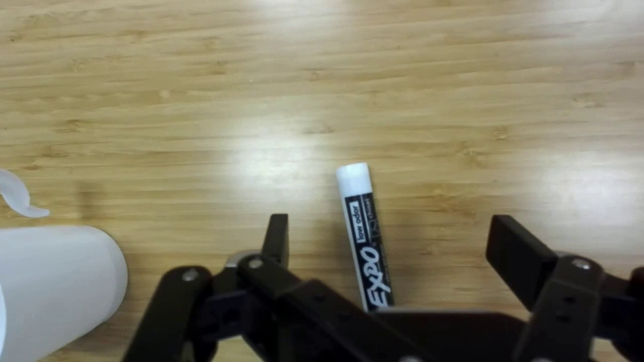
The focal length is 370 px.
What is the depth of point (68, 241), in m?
0.20
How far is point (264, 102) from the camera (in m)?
0.22
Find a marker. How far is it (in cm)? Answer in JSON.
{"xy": [366, 236], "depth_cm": 19.2}
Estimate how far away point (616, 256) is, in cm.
19.9
